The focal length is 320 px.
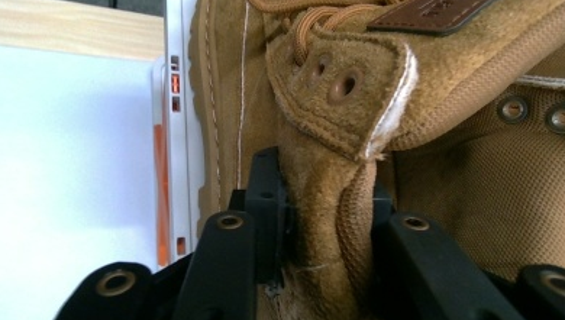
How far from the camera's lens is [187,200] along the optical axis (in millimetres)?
183

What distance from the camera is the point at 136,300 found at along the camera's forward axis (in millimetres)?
55

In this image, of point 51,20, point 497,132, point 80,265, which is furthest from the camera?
point 51,20

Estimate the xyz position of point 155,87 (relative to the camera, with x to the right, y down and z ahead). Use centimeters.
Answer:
(-14.1, -8.0, 34.6)

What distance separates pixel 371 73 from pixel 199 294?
5.9 centimetres

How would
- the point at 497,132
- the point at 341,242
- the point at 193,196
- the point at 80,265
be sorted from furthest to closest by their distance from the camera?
1. the point at 80,265
2. the point at 193,196
3. the point at 497,132
4. the point at 341,242

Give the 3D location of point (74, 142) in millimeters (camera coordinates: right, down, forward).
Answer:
(-208, -17, 310)

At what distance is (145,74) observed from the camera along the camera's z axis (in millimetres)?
350

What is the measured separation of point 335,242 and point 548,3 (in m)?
0.068

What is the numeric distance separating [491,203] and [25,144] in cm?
36.8

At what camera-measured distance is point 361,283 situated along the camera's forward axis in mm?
74

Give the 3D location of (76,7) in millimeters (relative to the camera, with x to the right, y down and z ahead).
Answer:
(-229, -169, 342)

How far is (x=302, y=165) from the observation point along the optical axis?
0.081m

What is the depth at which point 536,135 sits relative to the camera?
107mm

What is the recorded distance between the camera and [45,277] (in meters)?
0.283

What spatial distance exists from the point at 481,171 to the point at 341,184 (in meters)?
0.057

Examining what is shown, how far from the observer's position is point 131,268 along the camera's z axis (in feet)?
0.205

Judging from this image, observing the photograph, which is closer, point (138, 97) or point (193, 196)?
point (193, 196)

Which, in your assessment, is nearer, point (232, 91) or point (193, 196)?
point (232, 91)

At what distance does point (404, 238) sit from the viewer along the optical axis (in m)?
0.069

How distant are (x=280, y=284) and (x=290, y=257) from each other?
1.1cm

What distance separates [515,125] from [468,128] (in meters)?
0.022

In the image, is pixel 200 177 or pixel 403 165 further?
pixel 200 177
